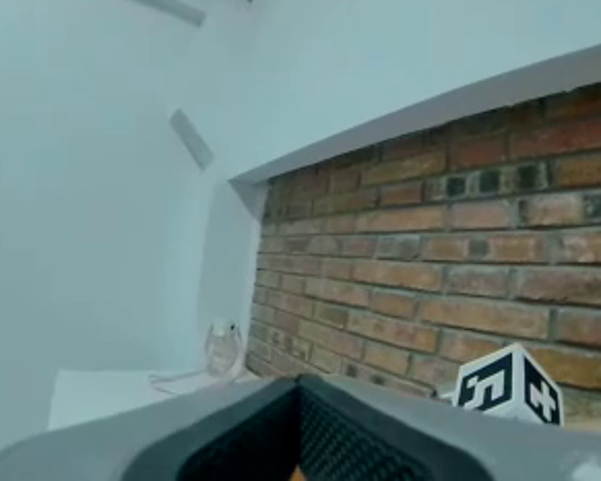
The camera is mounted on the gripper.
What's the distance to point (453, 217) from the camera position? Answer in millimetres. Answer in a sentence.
Point (453, 217) is at a depth of 554 millimetres.

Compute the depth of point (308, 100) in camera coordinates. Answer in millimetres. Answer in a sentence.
The distance from the camera to point (308, 100) is 732 millimetres.

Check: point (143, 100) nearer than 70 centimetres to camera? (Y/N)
N

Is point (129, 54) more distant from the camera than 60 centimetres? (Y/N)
Y

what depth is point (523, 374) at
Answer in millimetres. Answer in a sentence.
From the viewpoint of this photo, point (523, 374) is 179 millimetres away.

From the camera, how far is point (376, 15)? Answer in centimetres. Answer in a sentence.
Point (376, 15) has a depth from the camera of 57.3 centimetres.

